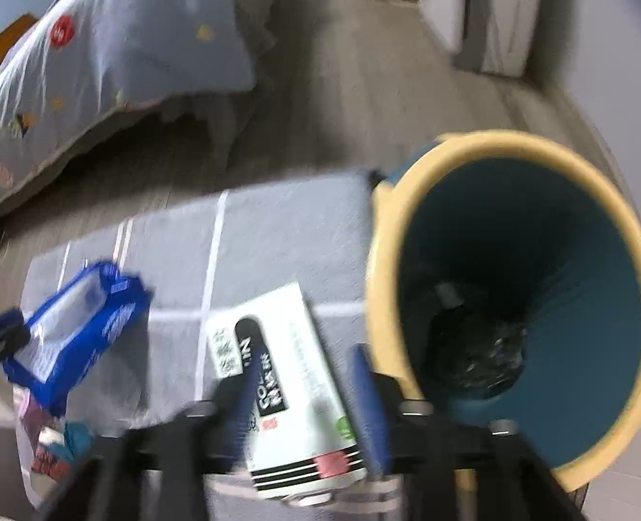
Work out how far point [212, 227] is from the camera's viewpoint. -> 9.5 inches.
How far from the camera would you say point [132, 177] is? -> 26.0 inches.
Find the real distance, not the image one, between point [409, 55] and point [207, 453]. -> 36.5 inches.
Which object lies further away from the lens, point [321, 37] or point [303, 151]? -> Point [321, 37].
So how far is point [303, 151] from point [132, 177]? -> 18.9 inches.
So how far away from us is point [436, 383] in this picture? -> 13.1 inches.
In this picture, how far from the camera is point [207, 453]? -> 2.3 inches.
